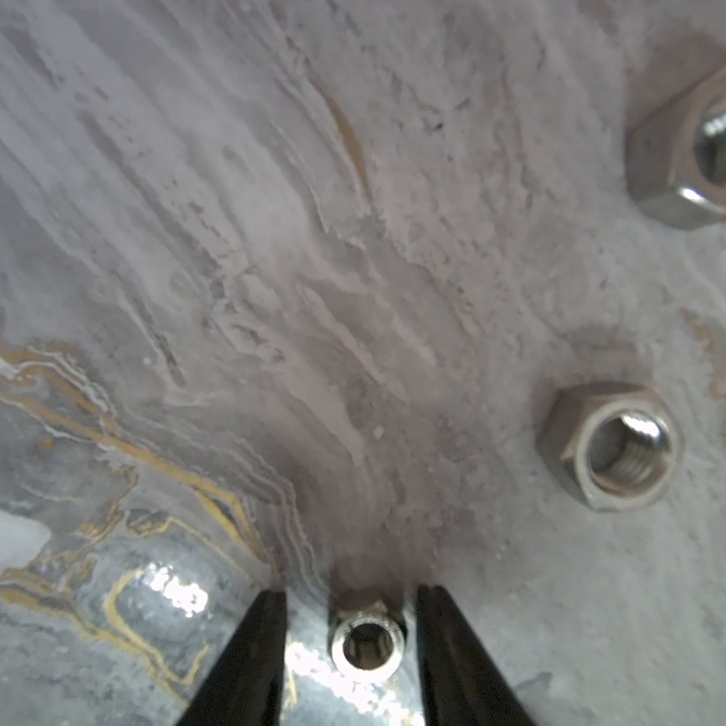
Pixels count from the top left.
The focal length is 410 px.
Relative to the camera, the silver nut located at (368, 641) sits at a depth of 0.10 m.
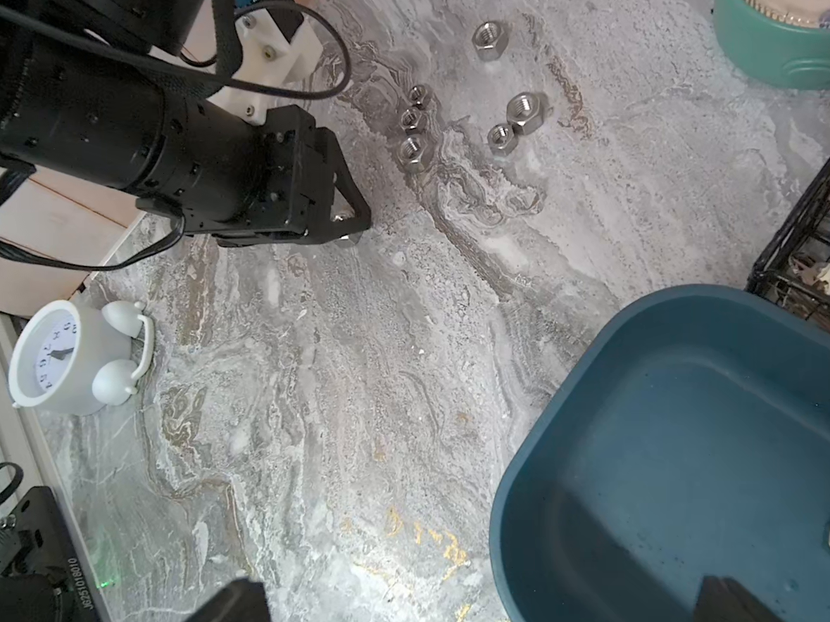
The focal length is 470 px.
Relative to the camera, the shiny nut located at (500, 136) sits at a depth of 0.34 m.
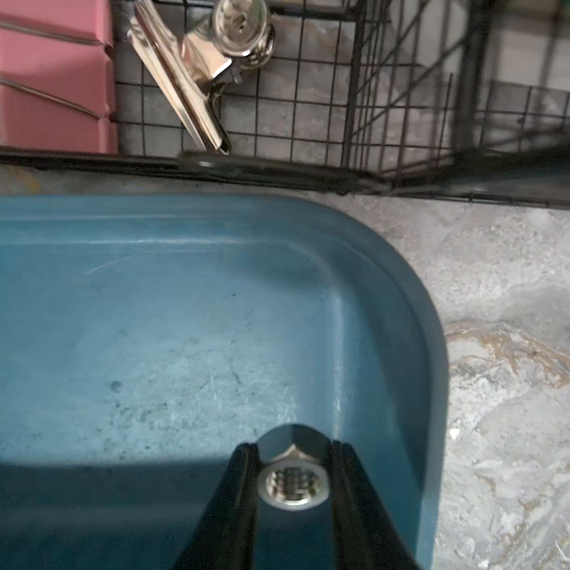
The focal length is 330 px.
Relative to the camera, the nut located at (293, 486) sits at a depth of 0.09 m.
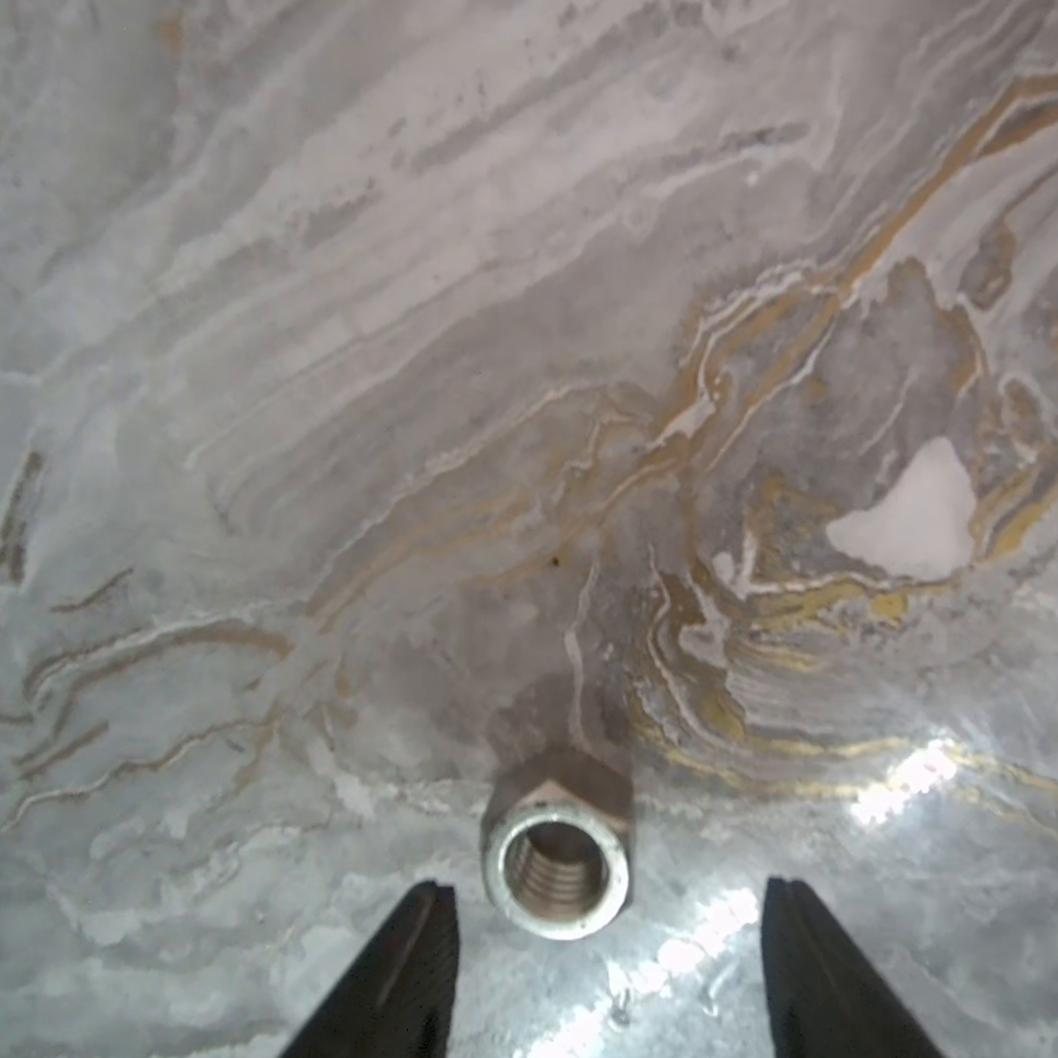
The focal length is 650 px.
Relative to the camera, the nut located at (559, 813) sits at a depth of 0.10 m.
